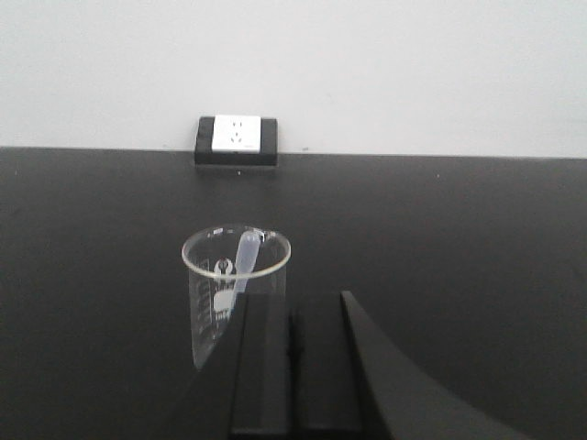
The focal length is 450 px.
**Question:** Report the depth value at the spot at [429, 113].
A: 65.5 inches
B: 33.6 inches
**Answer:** B: 33.6 inches

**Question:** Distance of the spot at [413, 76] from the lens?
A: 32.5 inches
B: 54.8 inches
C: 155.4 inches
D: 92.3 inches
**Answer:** A: 32.5 inches

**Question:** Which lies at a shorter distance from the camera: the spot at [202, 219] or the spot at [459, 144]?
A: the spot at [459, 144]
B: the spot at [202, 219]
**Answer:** B: the spot at [202, 219]

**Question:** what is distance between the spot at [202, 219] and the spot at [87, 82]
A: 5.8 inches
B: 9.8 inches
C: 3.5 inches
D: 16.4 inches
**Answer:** D: 16.4 inches

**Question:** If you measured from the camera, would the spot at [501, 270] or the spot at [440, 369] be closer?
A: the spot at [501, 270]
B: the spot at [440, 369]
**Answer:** B: the spot at [440, 369]

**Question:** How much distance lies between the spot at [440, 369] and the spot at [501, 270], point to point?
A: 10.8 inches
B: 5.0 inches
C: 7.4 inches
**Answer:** C: 7.4 inches

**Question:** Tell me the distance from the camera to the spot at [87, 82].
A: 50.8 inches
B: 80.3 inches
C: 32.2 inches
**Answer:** C: 32.2 inches

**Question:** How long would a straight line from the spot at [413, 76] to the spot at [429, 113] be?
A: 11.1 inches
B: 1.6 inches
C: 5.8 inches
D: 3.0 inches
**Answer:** D: 3.0 inches

